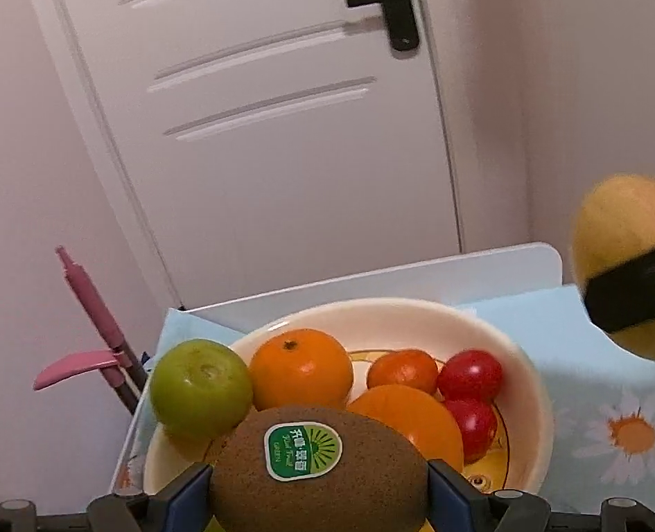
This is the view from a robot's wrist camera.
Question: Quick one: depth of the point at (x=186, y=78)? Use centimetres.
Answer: 109.0 cm.

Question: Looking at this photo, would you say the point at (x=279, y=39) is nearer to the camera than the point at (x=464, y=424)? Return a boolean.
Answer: False

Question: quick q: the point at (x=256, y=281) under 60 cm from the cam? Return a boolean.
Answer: False

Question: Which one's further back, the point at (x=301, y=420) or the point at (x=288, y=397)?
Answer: The point at (x=288, y=397).

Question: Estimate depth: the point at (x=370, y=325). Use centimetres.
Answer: 31.5 cm.

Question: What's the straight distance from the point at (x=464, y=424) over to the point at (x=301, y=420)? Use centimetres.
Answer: 11.7 cm.

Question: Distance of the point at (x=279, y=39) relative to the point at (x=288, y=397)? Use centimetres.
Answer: 98.4 cm.

